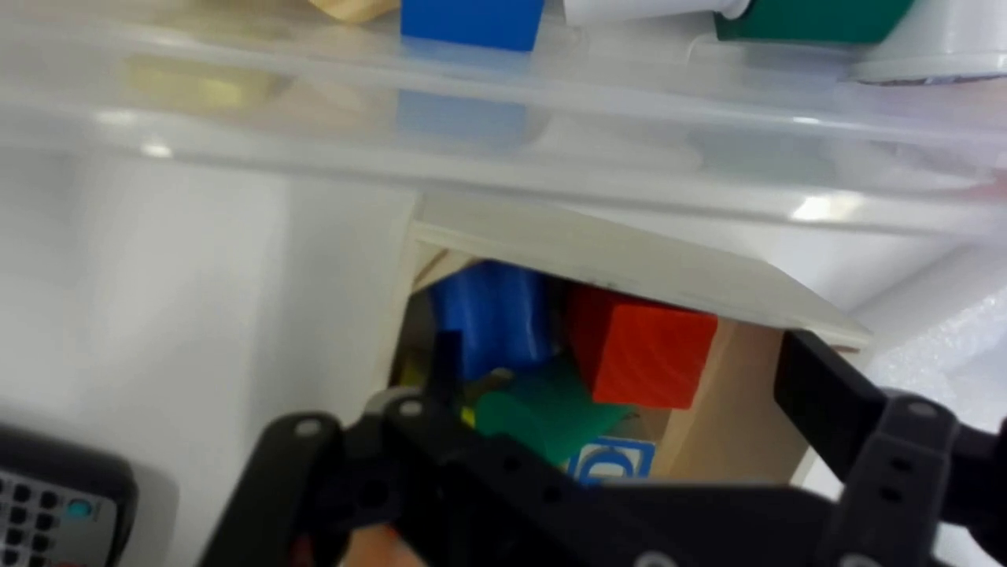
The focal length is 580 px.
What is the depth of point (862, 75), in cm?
17.7
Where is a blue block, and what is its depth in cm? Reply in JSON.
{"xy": [459, 28], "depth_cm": 15.2}
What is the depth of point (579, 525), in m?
0.077
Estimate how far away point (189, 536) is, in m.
0.236
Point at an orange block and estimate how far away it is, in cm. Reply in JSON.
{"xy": [641, 341], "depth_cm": 13.8}
